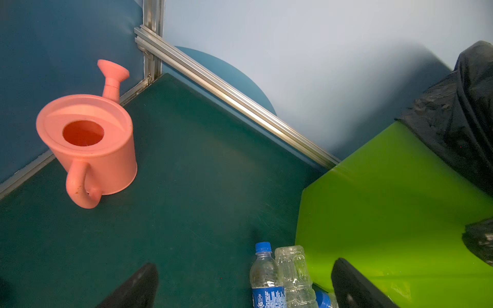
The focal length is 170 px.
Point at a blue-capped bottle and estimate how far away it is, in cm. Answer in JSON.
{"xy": [266, 272], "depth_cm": 30.3}
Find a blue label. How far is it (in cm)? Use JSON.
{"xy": [269, 297], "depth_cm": 27.8}
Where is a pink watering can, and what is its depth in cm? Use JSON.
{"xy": [84, 126], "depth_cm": 22.5}
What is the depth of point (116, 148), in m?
0.220
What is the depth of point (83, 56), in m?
0.299
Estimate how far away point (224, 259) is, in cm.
32.2
